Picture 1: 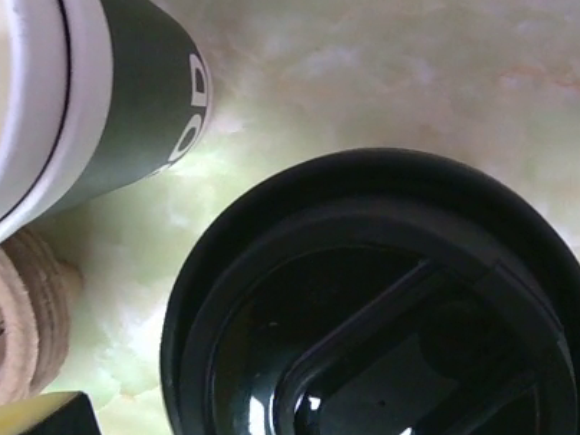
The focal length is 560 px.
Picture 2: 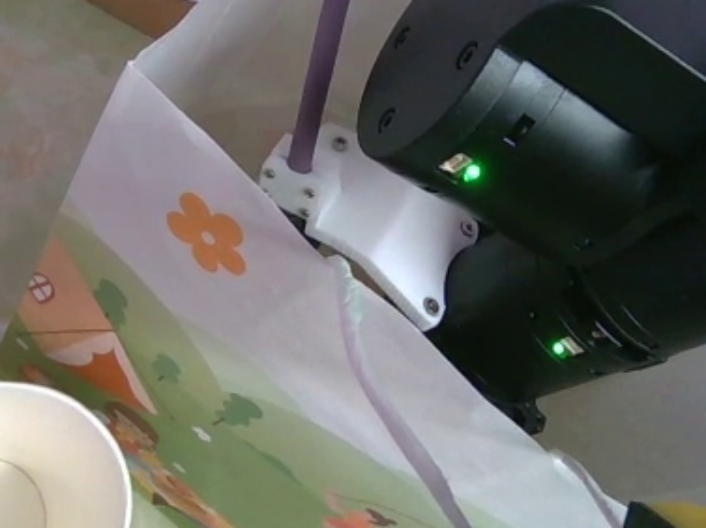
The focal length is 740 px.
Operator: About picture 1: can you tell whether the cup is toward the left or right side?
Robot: left
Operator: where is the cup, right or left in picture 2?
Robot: left
